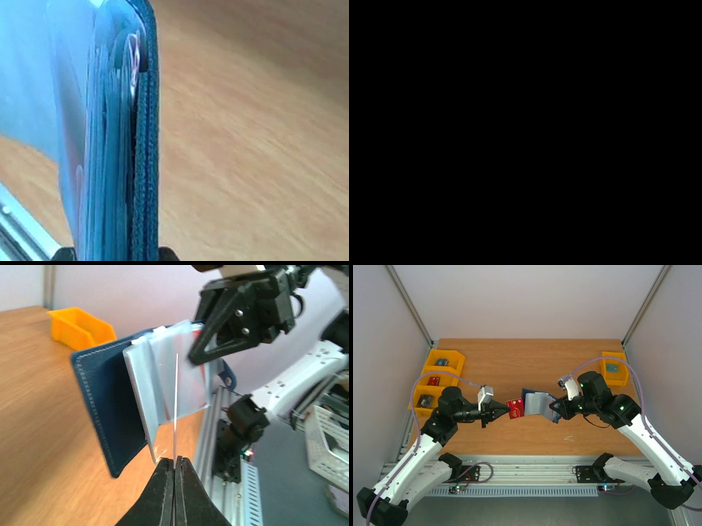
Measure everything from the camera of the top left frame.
<question>Could you estimate how far the point at 337,108 is from the camera in inches?</question>
<answer>14</answer>
<question>how far apart the point at 186,232 and the small navy-blue stitched folding wallet at 145,155
Use inches.</question>
<answer>12</answer>
<question>Let me know the depth of the small navy-blue stitched folding wallet at 145,155. Use inches.</question>
<answer>3</answer>
<question>Please tell me the depth of the point at 134,113 as seen from the camera. Use inches.</question>
<answer>3</answer>
<question>Checking: how far is the point at 309,200 from the point at 122,71 in inches?</question>
<answer>12</answer>
<question>Next, the distance between the point at 337,108 and the point at 164,60. Use inches.</question>
<answer>6</answer>
<question>Tell me the distance from the viewpoint to the point at 297,114. Use inches.</question>
<answer>15</answer>
